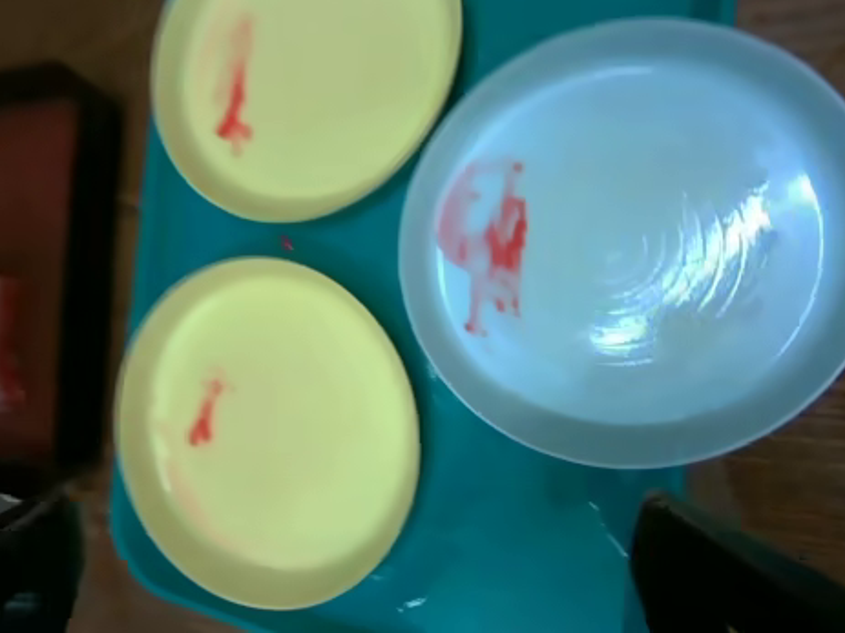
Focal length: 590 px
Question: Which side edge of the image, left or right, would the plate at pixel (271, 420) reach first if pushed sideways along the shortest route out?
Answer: left

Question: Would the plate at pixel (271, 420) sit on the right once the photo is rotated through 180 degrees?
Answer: yes

